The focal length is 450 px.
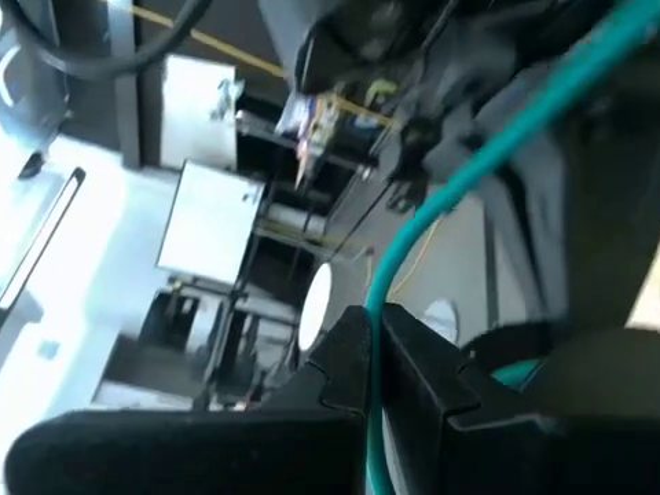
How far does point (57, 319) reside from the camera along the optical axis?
3664 mm

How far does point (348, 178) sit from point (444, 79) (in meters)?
4.954

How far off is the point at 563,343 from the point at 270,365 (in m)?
4.744

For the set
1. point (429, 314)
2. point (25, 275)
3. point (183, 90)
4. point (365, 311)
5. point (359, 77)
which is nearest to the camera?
point (365, 311)

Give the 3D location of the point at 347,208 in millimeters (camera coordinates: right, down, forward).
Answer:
(185, -419, 4792)

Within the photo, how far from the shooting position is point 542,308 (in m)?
0.121

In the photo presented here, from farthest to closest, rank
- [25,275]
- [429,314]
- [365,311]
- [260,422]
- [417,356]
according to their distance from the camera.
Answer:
1. [25,275]
2. [429,314]
3. [365,311]
4. [417,356]
5. [260,422]

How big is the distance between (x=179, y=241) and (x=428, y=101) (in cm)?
454.7

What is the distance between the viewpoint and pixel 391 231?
3.326 m

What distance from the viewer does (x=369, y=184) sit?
423.5 cm

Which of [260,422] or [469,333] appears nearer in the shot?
[260,422]

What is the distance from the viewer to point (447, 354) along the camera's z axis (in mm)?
76

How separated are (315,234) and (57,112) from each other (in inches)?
109.77

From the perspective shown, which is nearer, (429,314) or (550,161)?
(550,161)

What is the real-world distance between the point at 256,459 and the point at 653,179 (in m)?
0.121

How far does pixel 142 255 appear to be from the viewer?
13.501 feet

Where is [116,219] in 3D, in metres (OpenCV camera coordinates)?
(-1.994, -0.262, 4.143)

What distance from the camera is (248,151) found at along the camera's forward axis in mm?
4542

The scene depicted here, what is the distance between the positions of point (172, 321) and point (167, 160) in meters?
2.053

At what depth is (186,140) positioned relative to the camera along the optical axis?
4428 mm

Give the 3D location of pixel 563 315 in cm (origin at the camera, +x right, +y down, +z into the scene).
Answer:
(6.0, 1.8, 11.4)

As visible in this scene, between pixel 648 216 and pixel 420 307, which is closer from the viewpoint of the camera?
pixel 648 216

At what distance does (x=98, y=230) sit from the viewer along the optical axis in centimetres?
403.8
